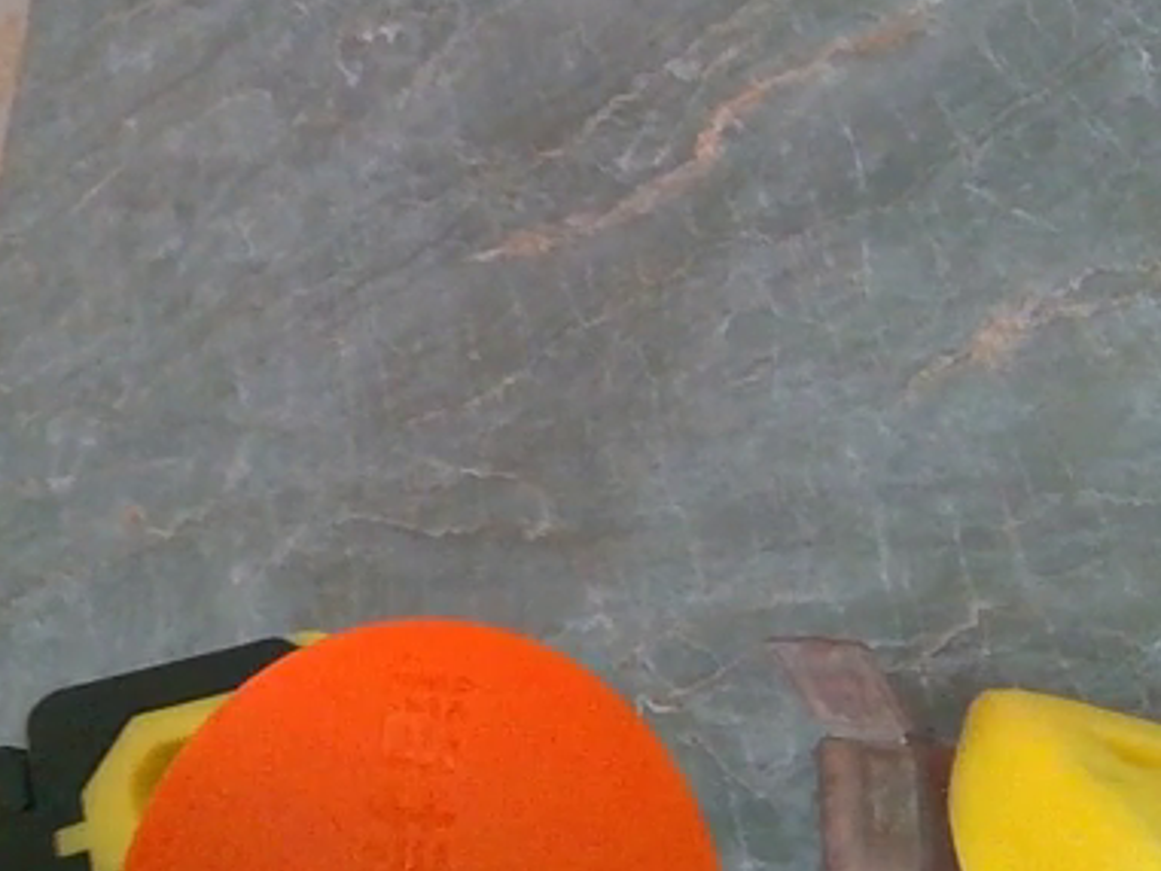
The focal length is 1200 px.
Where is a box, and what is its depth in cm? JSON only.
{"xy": [866, 778], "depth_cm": 30.3}
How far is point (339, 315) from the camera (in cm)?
48.3
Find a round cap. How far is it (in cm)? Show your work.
Pixel: (418, 829)
Edges: (135, 831), (708, 831)
Size in the image = 708 - 135 = 573 px
Actual size: about 4.8 cm
Distance = focal length * actual size / size in the image = 1200 * 4.8 / 573 = 10.1 cm
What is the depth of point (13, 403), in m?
0.62
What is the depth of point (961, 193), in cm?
33.8
